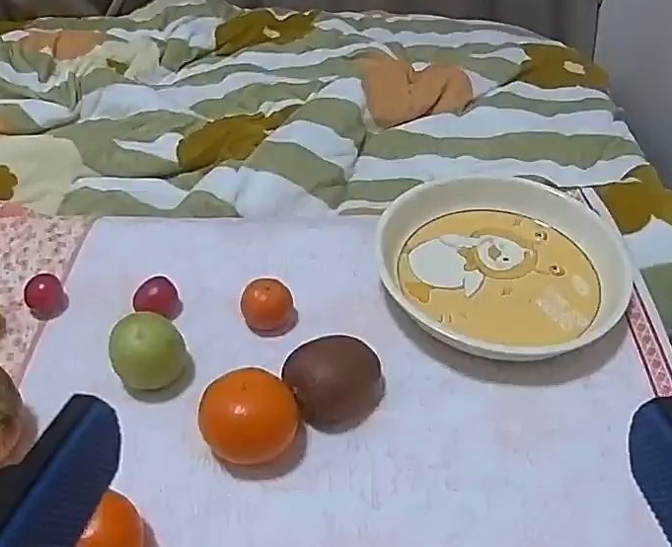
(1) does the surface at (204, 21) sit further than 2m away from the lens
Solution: nope
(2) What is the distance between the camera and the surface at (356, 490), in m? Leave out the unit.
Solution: 0.344
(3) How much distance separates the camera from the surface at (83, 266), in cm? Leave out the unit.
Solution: 48.3
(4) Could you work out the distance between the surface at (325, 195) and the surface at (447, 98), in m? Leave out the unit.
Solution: 0.348
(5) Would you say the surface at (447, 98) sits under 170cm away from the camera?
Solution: yep
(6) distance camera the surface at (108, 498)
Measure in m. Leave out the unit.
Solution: 0.298
